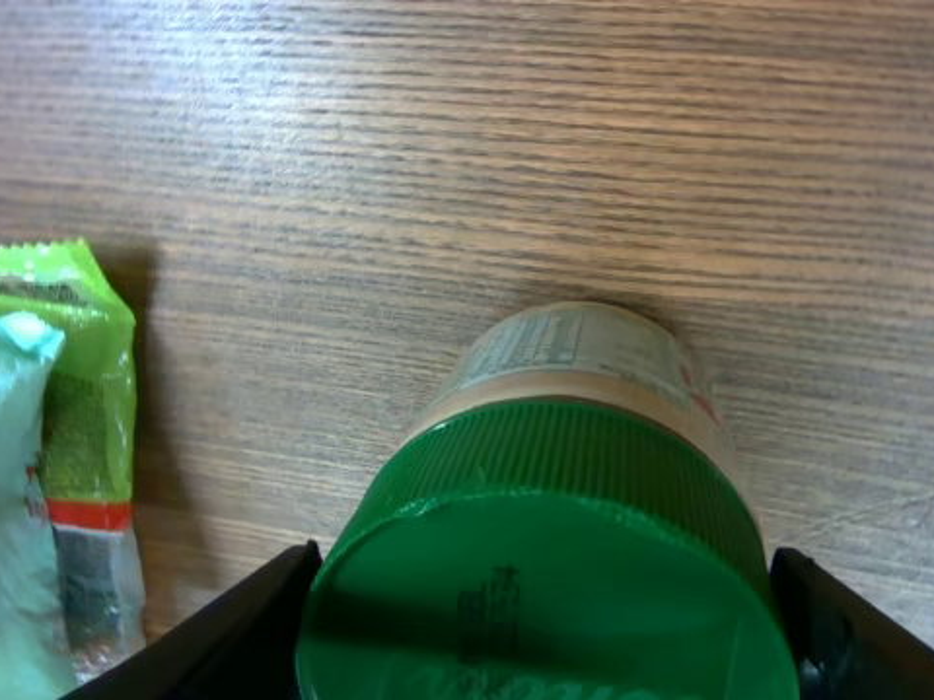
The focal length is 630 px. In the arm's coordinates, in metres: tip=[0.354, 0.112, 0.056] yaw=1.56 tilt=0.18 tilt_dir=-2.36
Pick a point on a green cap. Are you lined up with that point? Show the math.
Green cap: at (543, 572)
Where the gripper would land: (543, 580)
Gap right in the image: about 0.002 m
Gap up in the image: about 0.015 m
Image right, in the arm's axes = (cos(yaw), sin(yaw)) = (cos(1.56), sin(1.56)) = (0.011, 1.000)
Image up, in the arm's axes = (-sin(yaw), cos(yaw)) = (-1.000, 0.011)
Move = gap right * image right + gap up * image up = 0.002 * (0.011, 1.000) + 0.015 * (-1.000, 0.011) = (-0.015, 0.002) m
Target = tip + move = (0.354, 0.112) + (-0.015, 0.002) = (0.339, 0.114) m
Length of the move = sqrt((-0.015)^2 + 0.002^2) = 0.015 m
Lined up (within 0.02 m)? 0.015 < 0.02, so yes
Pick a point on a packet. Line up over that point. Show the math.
Packet: at (37, 279)
Where the gripper would land: (543, 580)
Gap right in the image: about -0.134 m
Gap up in the image: about 0.031 m
Image right, in the arm's axes = (cos(yaw), sin(yaw)) = (cos(1.56), sin(1.56)) = (0.011, 1.000)
Image up, in the arm's axes = (-sin(yaw), cos(yaw)) = (-1.000, 0.011)
Move = gap right * image right + gap up * image up = -0.134 * (0.011, 1.000) + 0.031 * (-1.000, 0.011) = (-0.032, -0.134) m
Target = tip + move = (0.354, 0.112) + (-0.032, -0.134) = (0.322, -0.022) m
Length of the move = sqrt((-0.032)^2 + (-0.134)^2) = 0.138 m
Lined up before moving (within 0.02 m)? 0.138 >= 0.02, so no
